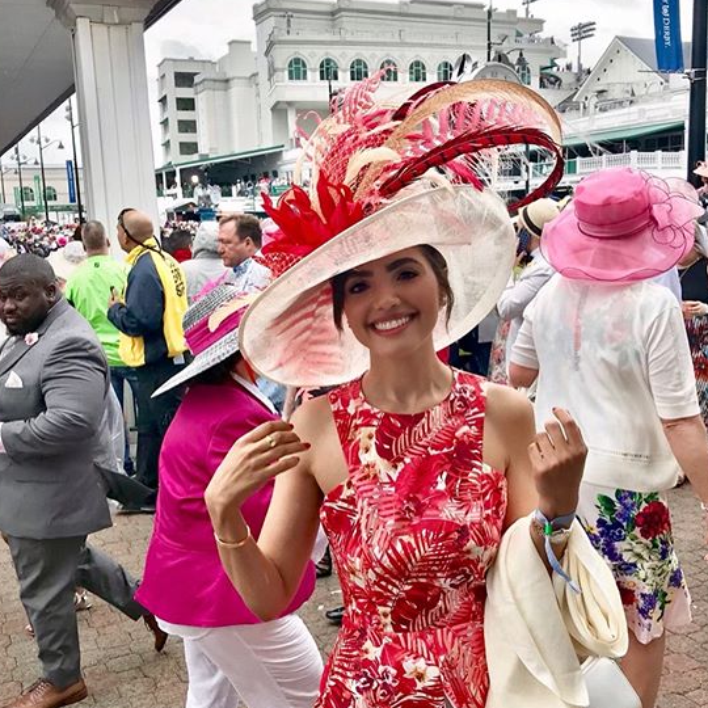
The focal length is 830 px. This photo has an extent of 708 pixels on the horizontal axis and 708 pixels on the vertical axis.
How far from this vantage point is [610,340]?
106 inches

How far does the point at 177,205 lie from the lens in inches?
1582

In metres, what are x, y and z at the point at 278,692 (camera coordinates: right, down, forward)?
(-0.24, 1.06, 2.60)

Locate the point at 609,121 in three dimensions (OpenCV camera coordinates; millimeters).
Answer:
(12973, -11833, 42301)

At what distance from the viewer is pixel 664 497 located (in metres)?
2.77

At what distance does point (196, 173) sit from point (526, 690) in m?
67.6

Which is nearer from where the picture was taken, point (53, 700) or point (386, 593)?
point (386, 593)

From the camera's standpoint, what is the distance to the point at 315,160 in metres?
1.79

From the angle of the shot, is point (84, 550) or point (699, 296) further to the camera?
point (699, 296)

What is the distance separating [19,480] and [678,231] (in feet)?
9.00

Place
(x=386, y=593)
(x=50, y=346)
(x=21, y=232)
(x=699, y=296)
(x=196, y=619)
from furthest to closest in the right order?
(x=21, y=232) > (x=699, y=296) > (x=50, y=346) > (x=196, y=619) > (x=386, y=593)

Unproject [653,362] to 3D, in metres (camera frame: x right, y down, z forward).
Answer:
(0.96, 0.03, 2.65)

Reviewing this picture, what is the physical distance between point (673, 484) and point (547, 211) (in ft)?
9.46

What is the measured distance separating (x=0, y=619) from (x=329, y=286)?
369 centimetres

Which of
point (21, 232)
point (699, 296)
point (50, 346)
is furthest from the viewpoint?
point (21, 232)

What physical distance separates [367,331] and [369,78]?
0.59 m

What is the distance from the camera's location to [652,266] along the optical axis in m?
2.67

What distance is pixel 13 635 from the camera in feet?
14.4

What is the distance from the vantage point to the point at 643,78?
6129cm

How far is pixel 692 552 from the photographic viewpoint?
4873mm

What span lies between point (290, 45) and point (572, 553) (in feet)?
272

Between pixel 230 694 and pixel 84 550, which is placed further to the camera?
pixel 84 550

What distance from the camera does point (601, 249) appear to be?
108 inches
